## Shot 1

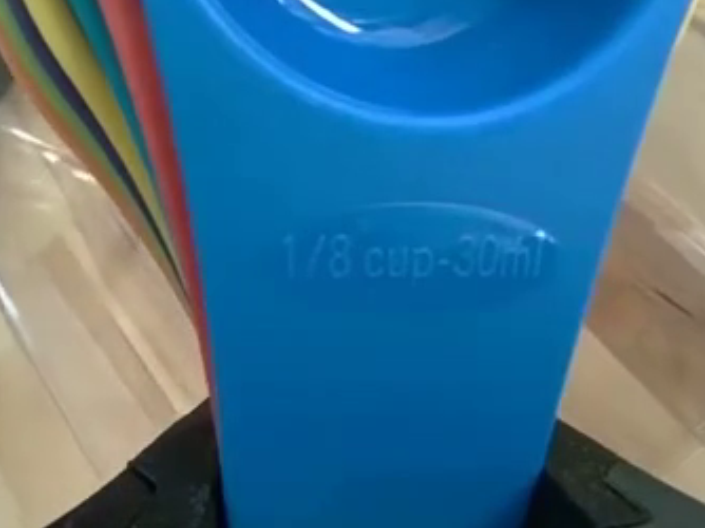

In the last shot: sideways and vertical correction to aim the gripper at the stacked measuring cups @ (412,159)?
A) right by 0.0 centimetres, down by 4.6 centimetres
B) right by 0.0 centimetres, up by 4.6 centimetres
B)
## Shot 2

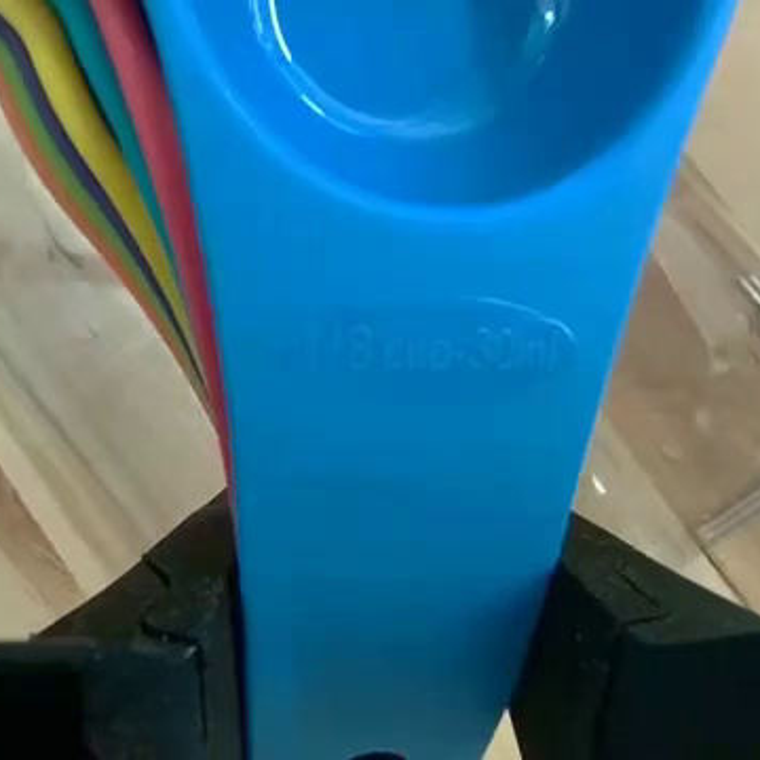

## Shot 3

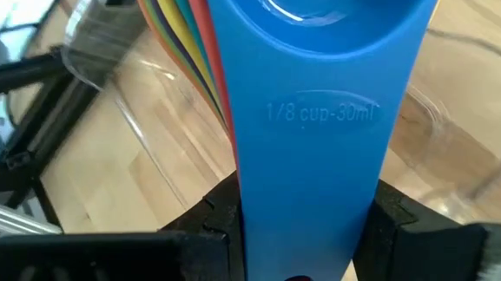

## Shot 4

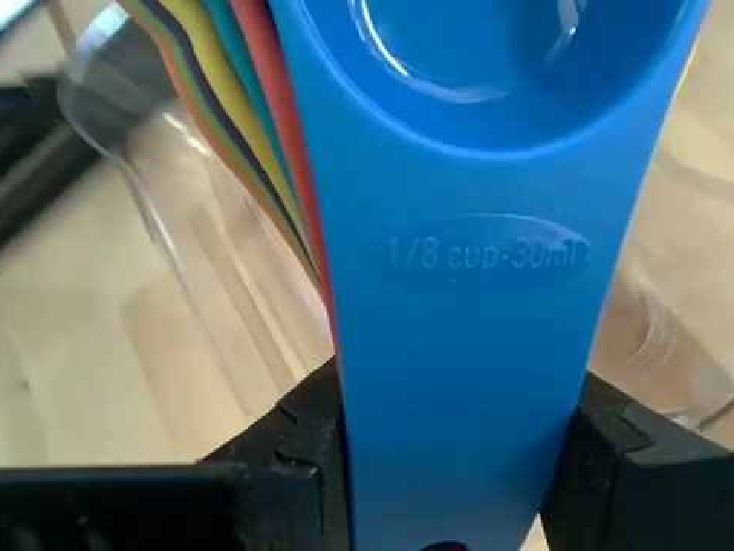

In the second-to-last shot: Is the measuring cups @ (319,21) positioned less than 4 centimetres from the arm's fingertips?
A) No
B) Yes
A)
